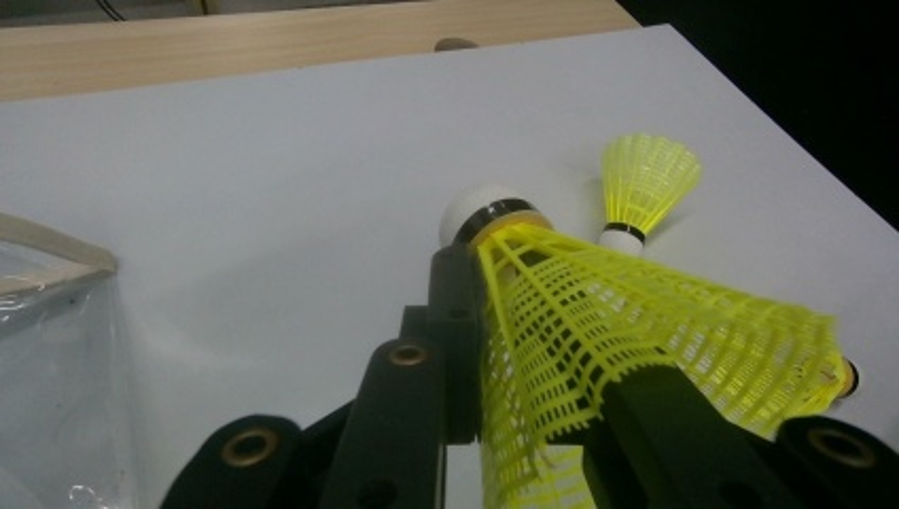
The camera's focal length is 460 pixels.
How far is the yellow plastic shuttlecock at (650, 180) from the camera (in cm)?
28.6
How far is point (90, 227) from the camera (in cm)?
23.0
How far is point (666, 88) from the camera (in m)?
0.423
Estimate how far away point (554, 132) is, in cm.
35.2
